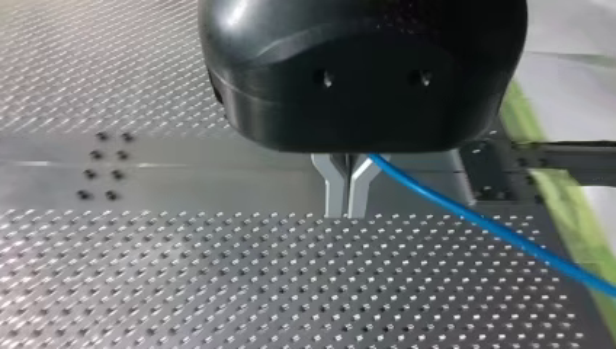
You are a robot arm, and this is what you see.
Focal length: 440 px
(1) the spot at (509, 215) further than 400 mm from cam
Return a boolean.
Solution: True
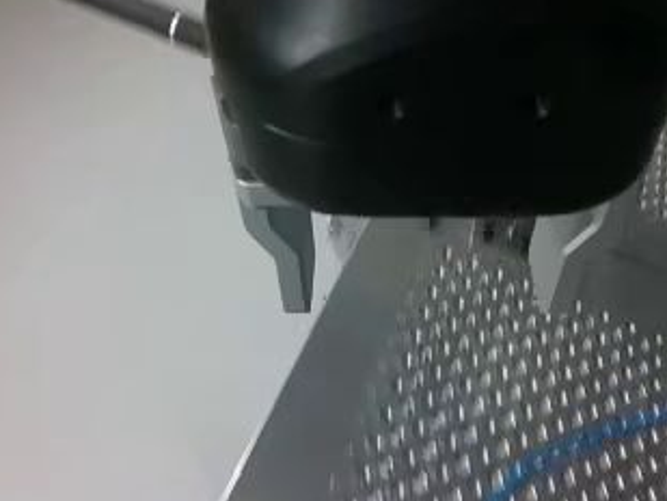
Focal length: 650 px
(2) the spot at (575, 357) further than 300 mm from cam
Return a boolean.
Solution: True
